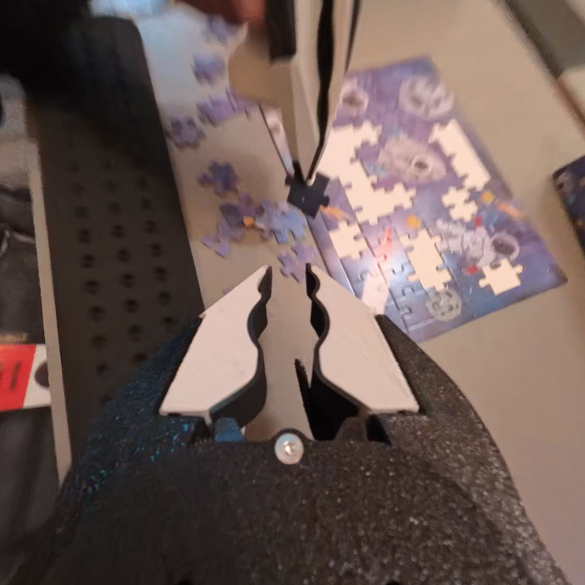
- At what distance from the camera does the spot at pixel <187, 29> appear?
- About 281 mm
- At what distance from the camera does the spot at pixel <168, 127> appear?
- About 250 mm
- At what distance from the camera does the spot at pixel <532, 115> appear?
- About 281 mm
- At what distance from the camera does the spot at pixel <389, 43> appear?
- About 295 mm
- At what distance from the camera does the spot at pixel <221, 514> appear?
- About 43 mm
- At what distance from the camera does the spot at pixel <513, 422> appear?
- About 204 mm
